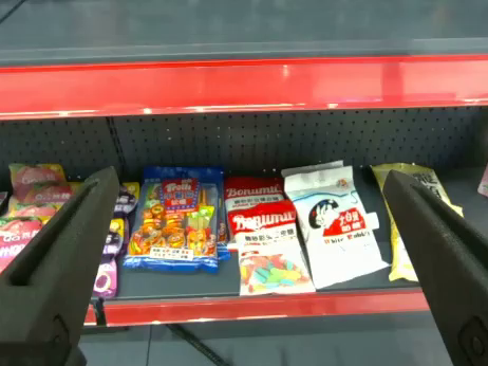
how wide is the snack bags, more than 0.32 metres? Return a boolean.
false
